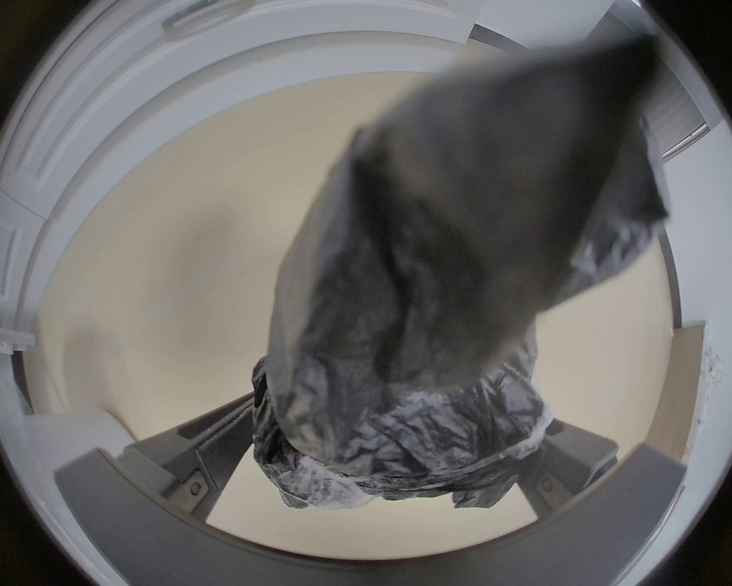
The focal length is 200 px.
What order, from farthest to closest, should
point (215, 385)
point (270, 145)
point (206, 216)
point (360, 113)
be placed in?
point (360, 113), point (270, 145), point (206, 216), point (215, 385)

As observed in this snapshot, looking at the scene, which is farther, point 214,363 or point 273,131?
point 273,131

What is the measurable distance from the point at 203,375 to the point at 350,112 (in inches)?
13.15

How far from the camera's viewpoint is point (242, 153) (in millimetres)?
172

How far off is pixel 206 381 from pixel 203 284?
0.284 feet

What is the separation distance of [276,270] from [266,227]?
44mm

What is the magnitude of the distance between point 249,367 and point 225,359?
23mm

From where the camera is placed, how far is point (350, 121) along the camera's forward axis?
0.641 feet

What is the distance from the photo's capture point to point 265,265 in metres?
0.16

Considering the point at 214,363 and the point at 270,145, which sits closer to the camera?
the point at 214,363

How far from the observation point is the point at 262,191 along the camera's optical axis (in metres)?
0.17

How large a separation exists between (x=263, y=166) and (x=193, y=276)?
13.1cm

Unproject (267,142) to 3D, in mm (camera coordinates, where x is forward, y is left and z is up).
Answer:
(177, 112, 172)

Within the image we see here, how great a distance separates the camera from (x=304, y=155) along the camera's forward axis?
0.588 ft

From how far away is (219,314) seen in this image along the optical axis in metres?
0.15

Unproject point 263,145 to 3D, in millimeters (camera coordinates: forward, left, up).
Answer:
(176, 116, 168)

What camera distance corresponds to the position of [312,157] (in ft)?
0.59

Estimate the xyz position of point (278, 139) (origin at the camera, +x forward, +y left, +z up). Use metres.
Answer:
(0.180, 0.100, 0.176)

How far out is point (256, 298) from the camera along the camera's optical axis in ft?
0.50

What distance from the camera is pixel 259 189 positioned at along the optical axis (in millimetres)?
167

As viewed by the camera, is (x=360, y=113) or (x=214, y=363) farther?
(x=360, y=113)

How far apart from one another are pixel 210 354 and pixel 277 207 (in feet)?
0.48

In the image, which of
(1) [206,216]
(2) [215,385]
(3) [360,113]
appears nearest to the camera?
(2) [215,385]
